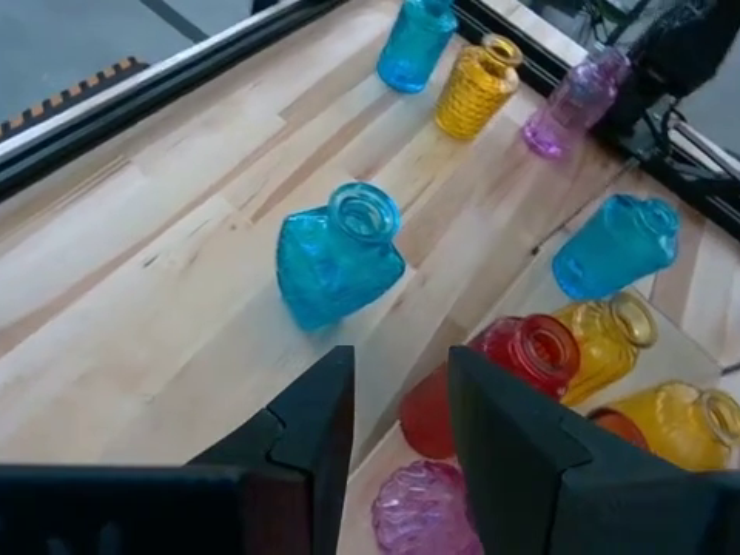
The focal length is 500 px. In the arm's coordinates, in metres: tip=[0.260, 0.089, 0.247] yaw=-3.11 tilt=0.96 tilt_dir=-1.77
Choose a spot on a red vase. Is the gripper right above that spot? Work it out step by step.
Red vase: pixel (529, 344)
Spot straight below the gripper: (255, 522)
Error right in the picture ≈ 0.104 m
Error up in the picture ≈ 0.062 m
Picture right, in the arm's axes = (cos(yaw), sin(yaw)) = (cos(-3.11), sin(-3.11)) = (-1.000, -0.032)
Picture up, in the arm's axes = (-sin(yaw), cos(yaw)) = (0.032, -1.000)
Move = error right × picture right + error up × picture up = 0.104 × (-1.000, -0.032) + 0.062 × (0.032, -1.000) = (-0.102, -0.065) m
New position = tip + move = (0.260, 0.089) + (-0.102, -0.065) = (0.158, 0.024) m
Length of the move = √((-0.102)² + (-0.065)²) = 0.121 m
Lined up (within 0.02 m)? 0.121 ≥ 0.02, so no
